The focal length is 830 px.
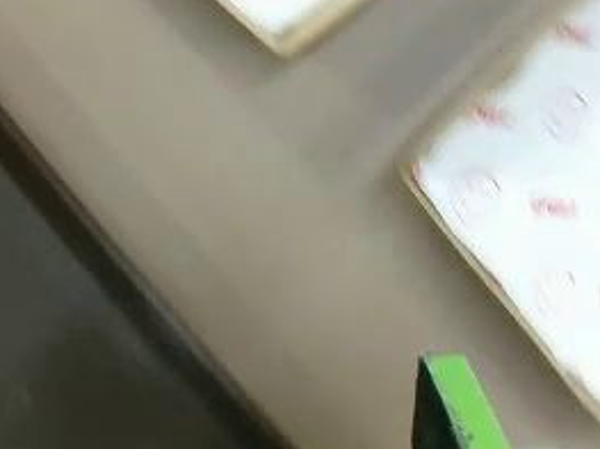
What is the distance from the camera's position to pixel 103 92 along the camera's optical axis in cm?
28.0

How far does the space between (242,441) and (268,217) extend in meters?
0.078

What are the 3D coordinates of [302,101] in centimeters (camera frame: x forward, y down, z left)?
(28.2, -4.2, -0.1)

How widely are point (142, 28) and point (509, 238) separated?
148 millimetres

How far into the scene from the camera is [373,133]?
0.283m

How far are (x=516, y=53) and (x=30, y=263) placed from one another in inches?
7.31

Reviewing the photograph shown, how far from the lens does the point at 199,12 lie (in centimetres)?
28.0

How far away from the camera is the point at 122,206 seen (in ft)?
0.924

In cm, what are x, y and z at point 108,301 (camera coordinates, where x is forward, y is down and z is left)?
(27.7, 2.7, 6.5)

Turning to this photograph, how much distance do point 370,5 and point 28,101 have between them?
0.126m

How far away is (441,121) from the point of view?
28.5 cm

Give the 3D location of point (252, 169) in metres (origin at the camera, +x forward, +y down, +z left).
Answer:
(0.282, -0.019, 0.016)

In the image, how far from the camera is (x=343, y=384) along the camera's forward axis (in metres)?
0.285

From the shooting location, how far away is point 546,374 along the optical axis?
287 millimetres

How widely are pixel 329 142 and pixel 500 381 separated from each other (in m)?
0.105

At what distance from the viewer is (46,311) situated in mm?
276

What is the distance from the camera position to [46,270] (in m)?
0.276

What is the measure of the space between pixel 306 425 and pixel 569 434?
9.7cm
